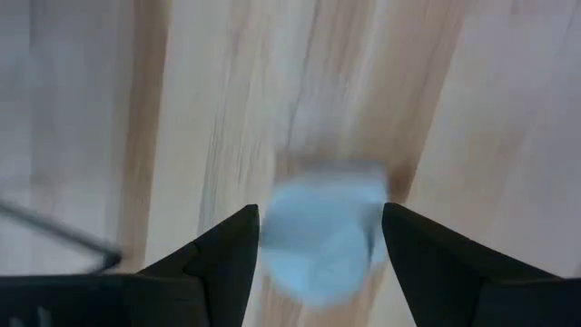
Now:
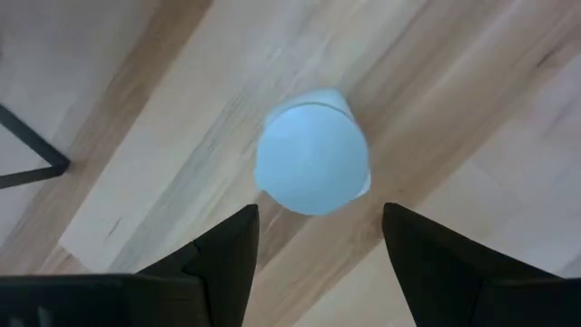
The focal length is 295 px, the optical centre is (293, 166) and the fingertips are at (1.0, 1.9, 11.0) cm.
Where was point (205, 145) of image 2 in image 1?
[208, 193]
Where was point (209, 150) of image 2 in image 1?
[213, 195]
